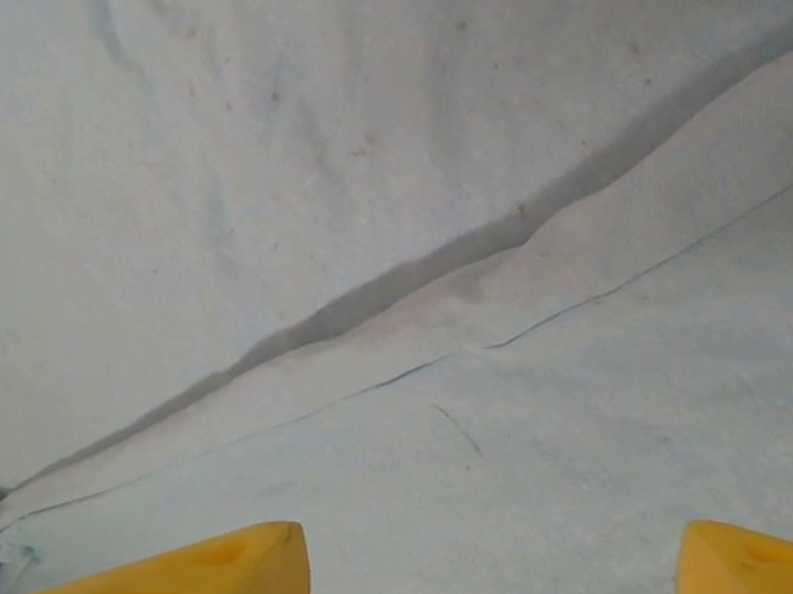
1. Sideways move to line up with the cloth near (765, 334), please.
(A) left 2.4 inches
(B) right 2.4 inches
(B)
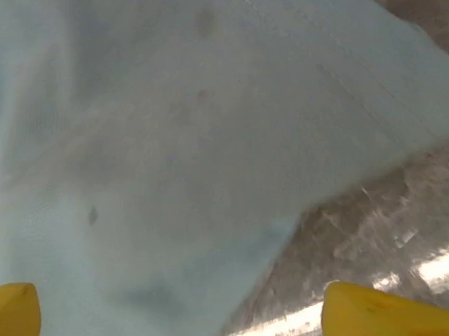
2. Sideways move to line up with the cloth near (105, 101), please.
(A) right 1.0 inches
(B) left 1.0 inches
(B)
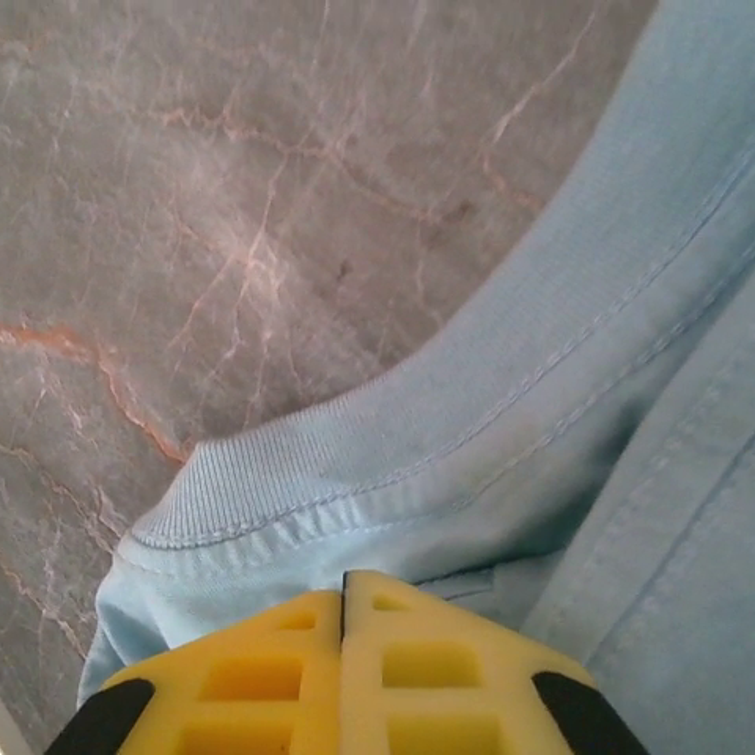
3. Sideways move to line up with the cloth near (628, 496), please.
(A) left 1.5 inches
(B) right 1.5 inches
(B)
